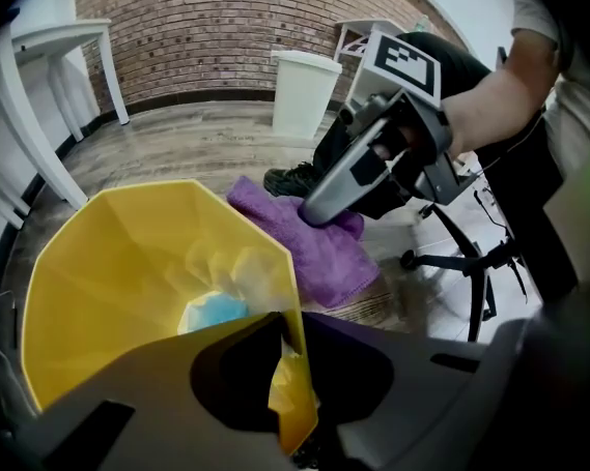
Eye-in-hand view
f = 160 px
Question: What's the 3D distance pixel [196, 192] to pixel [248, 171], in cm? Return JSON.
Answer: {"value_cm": 49.3}

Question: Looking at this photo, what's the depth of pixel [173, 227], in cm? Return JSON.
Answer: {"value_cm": 12.0}

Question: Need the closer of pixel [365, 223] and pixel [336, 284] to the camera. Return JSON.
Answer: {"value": "pixel [336, 284]"}

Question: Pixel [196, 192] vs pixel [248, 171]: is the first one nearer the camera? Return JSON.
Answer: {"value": true}

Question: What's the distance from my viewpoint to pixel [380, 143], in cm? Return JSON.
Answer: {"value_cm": 10.3}

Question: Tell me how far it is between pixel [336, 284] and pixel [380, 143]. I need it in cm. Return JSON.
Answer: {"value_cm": 12.3}

